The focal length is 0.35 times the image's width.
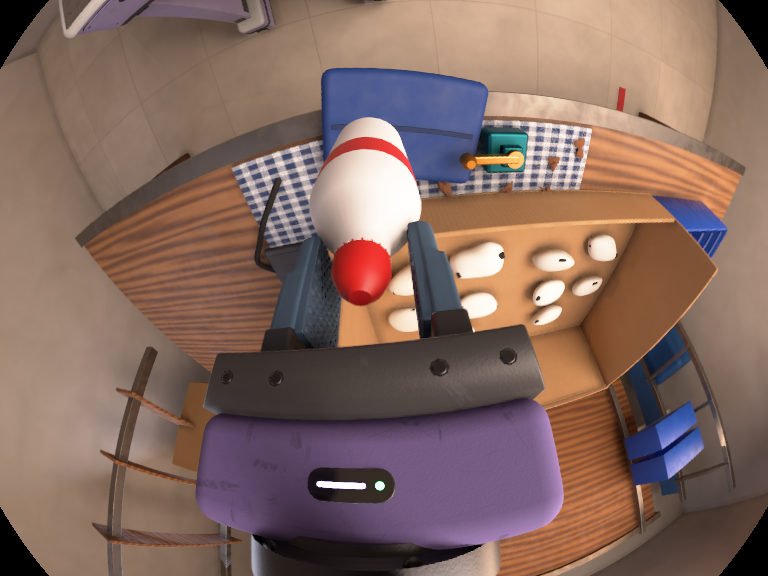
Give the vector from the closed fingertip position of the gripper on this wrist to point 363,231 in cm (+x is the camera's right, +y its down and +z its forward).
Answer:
(-0.1, -0.6, -3.4)

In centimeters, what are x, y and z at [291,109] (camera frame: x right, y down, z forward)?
(-42.3, -81.6, 97.7)

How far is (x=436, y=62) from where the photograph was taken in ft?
2.769

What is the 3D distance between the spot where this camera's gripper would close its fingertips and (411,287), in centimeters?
54.8

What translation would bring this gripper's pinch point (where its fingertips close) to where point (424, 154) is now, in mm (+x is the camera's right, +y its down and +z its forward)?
(83, -236, 324)

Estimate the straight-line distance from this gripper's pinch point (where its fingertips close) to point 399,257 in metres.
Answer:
0.556

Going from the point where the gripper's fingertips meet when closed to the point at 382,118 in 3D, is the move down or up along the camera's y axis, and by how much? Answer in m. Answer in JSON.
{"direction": "up", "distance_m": 0.281}

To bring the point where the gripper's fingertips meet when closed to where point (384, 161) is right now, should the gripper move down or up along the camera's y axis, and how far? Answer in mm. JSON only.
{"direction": "up", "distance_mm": 42}

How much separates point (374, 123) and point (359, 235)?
0.403 feet

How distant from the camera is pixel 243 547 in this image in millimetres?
1397

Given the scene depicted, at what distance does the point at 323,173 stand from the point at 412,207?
0.044 meters

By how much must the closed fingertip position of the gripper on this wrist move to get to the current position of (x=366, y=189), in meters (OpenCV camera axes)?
(-0.001, -0.025, -0.029)

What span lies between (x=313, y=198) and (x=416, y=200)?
0.157 feet

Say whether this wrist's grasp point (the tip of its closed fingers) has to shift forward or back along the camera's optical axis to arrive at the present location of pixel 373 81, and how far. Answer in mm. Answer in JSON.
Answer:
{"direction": "forward", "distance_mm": 218}

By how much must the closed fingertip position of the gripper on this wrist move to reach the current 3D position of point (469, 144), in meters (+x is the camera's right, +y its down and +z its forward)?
(0.168, -0.257, 0.306)

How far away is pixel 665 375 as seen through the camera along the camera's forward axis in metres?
1.304

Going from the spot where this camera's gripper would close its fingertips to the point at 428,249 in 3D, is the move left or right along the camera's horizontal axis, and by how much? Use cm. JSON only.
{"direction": "right", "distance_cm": 2.3}

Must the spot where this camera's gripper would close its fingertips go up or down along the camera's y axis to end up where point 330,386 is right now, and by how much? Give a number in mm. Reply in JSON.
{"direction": "down", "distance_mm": 39}

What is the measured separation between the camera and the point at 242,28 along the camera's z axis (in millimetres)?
534

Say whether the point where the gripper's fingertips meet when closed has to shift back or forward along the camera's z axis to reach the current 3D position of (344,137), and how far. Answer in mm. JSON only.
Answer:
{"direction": "forward", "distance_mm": 18}
